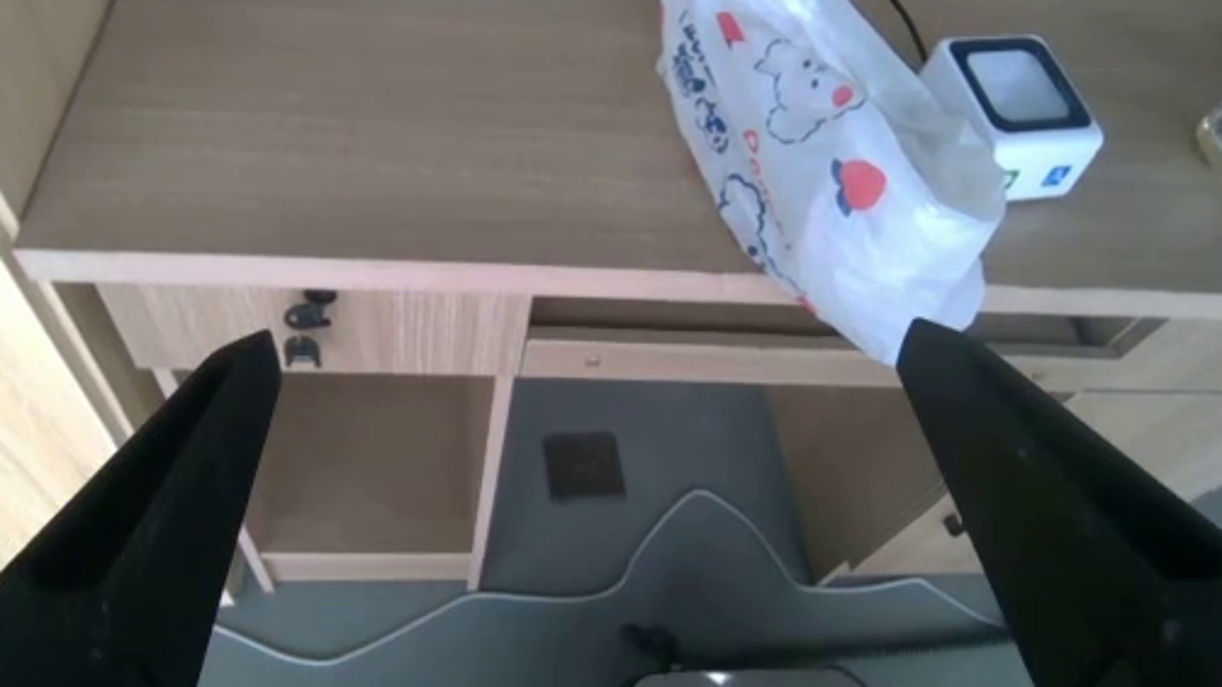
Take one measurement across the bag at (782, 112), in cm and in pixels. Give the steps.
Physical span ≈ 27.7 cm
Endpoints: (660, 1), (985, 295)
Span in pixels = √((985 - 660)² + (295 - 1)²) = 438 px
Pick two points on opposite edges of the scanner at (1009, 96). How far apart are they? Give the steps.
Physical span ≈ 13.0 cm
Endpoints: (968, 37), (1073, 186)
Span in pixels = √((1073 - 968)² + (186 - 37)²) = 182 px
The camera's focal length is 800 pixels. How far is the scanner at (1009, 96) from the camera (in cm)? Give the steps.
Distance from the camera = focal length × physical span / span in pixels = 800 × 13.0 / 182 = 57.1 cm
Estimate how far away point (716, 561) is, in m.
1.096
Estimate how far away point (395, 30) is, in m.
0.592
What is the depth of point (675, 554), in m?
1.097
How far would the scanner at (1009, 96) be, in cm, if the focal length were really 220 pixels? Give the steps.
Distance from the camera = focal length × physical span / span in pixels = 220 × 13.0 / 182 = 15.7 cm
